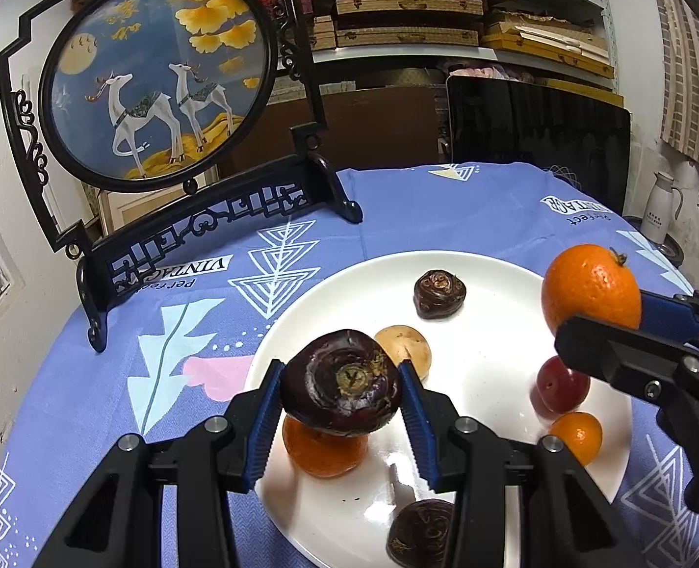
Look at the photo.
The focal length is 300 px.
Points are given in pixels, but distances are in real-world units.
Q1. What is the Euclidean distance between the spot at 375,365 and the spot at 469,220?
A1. 318mm.

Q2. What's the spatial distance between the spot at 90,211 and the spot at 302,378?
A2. 1522mm.

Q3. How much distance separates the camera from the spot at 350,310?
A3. 242mm.

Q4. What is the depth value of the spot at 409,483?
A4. 141mm.

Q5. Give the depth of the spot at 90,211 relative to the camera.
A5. 983mm.

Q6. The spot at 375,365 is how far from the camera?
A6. 108mm.

